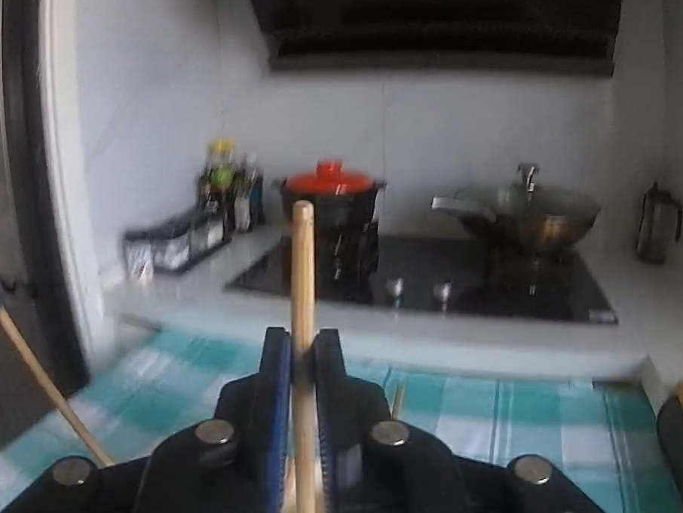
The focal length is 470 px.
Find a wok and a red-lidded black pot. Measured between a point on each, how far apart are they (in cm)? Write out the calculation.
Wok: at (531, 218), depth ≈ 75.6 cm
Red-lidded black pot: at (343, 198), depth ≈ 95.1 cm
Difference across the image ≈ 32.8 cm
Depth difference = 95.1 - 75.6 = 19.5 cm
Total distance = sqrt(difference across the image^2 + depth difference^2) = sqrt(32.8^2 + 19.5^2) = 38.2 cm
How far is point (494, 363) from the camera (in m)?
0.653
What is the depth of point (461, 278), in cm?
90.5
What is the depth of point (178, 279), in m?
0.970
